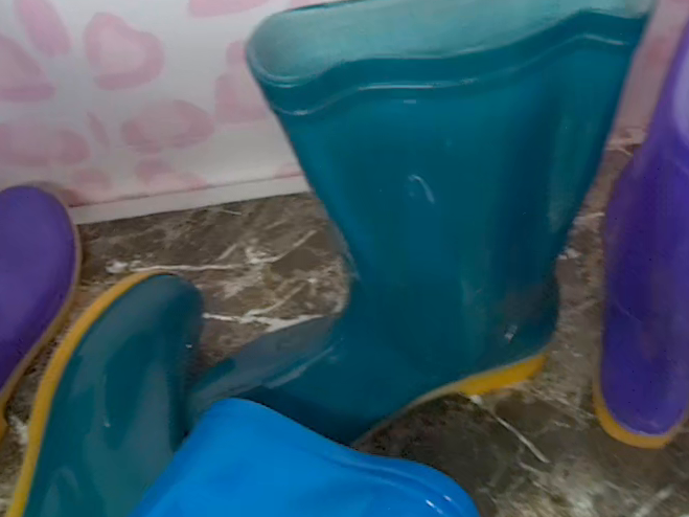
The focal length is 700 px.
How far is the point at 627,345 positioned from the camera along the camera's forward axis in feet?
1.27

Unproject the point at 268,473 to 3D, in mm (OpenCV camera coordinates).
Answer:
(-37, 103, 382)

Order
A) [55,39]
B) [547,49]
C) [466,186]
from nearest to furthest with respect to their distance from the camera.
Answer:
[547,49] → [466,186] → [55,39]

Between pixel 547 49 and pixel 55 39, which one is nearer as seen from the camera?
pixel 547 49

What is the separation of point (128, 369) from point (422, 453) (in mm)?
188

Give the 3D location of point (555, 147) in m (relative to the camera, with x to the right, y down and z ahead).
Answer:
(0.095, -0.047, 0.301)

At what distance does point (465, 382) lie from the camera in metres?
0.45

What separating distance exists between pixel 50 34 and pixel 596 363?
1.470 feet

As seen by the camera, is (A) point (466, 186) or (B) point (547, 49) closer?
(B) point (547, 49)

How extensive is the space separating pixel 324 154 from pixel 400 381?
178 mm

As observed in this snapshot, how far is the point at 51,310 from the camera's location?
551mm

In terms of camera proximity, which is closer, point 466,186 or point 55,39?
point 466,186

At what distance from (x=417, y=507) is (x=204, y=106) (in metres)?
0.36

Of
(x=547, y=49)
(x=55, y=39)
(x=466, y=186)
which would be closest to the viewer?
(x=547, y=49)

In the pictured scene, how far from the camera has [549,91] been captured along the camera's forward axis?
27.3 cm

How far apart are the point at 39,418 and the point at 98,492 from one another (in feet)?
0.18

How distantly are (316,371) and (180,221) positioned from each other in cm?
23.5

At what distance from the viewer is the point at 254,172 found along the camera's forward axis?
637mm

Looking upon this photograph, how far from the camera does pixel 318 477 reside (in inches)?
14.80

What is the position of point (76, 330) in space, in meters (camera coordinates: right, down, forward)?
(-0.157, 0.038, 0.450)

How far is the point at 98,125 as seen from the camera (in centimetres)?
59.8

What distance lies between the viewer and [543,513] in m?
0.42

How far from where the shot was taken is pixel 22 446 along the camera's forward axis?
515 mm
